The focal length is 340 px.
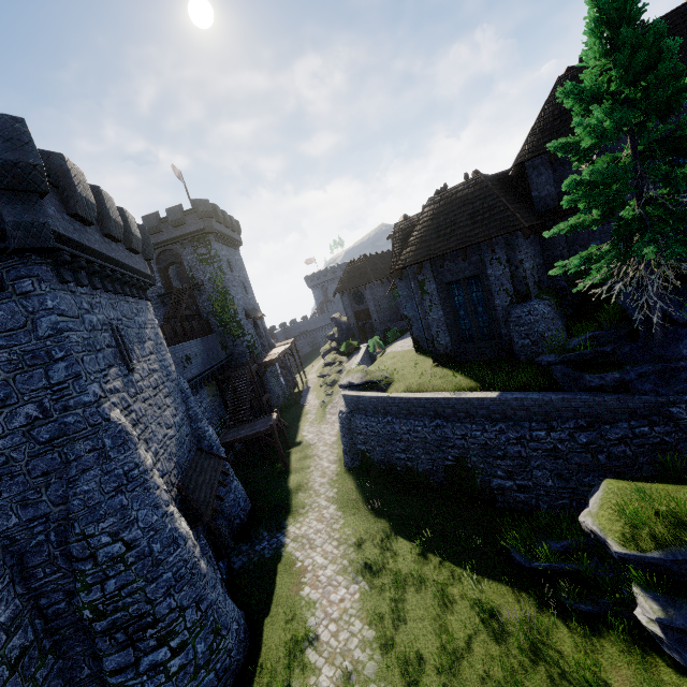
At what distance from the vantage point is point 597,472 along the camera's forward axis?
11.1 meters

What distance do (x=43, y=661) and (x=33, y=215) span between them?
11.8 m

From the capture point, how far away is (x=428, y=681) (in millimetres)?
9141

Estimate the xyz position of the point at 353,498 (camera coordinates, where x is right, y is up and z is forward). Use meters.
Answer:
(0.53, -7.99, 17.70)

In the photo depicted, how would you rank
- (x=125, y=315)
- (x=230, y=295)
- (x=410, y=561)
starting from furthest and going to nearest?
(x=230, y=295) → (x=125, y=315) → (x=410, y=561)

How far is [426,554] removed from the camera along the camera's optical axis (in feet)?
43.3

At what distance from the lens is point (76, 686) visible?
9.87 m

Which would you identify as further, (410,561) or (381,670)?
(410,561)

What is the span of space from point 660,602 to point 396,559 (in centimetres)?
830

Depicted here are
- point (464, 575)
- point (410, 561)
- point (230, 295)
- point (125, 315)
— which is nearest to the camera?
point (464, 575)

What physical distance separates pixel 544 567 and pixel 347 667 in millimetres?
6615

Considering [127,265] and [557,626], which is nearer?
[557,626]

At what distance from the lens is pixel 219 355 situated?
32.6 m

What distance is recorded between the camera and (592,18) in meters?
8.78

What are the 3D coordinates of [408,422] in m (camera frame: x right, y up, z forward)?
(3.10, -3.76, 16.38)

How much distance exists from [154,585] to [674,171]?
57.8 ft

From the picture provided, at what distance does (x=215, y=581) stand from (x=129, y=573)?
3.16m

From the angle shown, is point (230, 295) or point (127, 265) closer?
point (127, 265)

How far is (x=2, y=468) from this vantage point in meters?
9.12

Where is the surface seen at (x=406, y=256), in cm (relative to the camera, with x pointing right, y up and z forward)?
(350, 487, 1914)

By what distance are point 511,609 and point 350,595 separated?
18.2 feet

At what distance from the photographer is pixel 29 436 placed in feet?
30.3

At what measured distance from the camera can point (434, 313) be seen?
62.4ft
